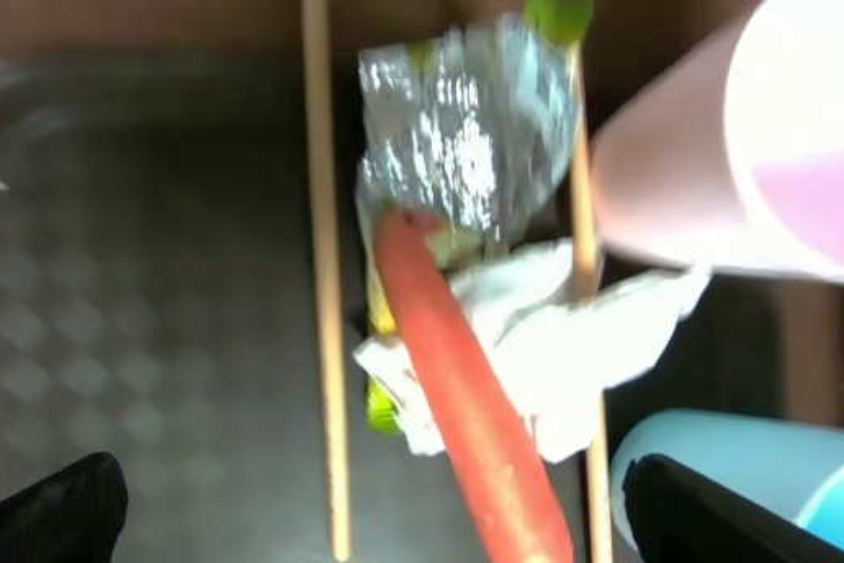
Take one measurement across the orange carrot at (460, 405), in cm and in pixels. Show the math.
Actual size ≈ 2.4 cm
Edges: (434, 416), (501, 389)
Size in the image = √((501 - 434)² + (416 - 389)²) = 72 px
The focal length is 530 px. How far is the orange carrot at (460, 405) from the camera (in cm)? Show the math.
Distance = focal length × actual size / size in the image = 530 × 2.4 / 72 = 17.7 cm
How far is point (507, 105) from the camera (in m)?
0.171
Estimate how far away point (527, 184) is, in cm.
18.1
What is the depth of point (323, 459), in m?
0.187
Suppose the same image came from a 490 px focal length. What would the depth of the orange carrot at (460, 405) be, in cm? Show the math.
Distance = focal length × actual size / size in the image = 490 × 2.4 / 72 = 16.3 cm
